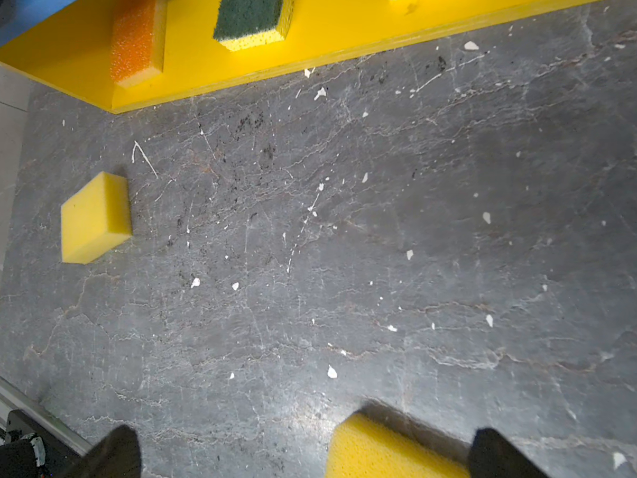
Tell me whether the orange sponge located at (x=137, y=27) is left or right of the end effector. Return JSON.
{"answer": "left"}
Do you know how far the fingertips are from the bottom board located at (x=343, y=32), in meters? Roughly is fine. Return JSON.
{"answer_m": 0.27}
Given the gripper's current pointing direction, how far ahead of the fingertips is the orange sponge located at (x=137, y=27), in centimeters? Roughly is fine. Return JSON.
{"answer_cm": 39}
